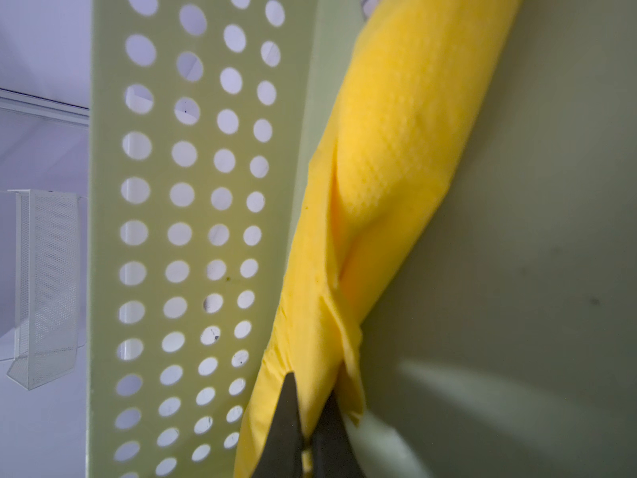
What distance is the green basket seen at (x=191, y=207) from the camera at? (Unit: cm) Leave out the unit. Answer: 10.3
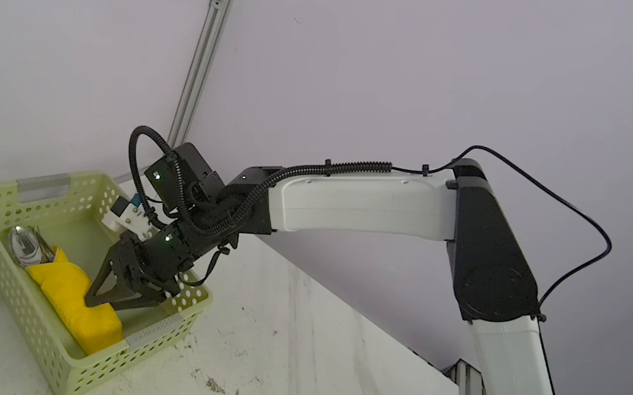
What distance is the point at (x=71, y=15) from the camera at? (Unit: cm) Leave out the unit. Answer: 48.8
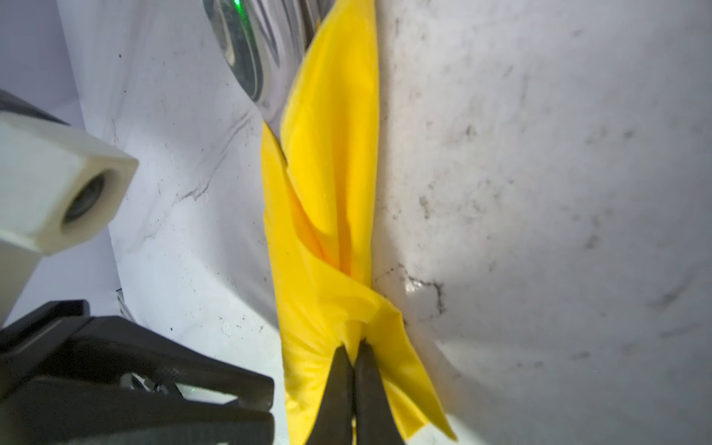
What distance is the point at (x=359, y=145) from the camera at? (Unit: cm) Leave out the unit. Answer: 7.7
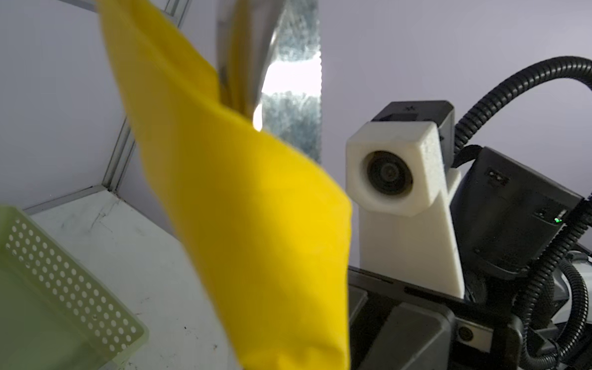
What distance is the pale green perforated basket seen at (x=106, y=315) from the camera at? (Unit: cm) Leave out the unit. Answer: 46.8
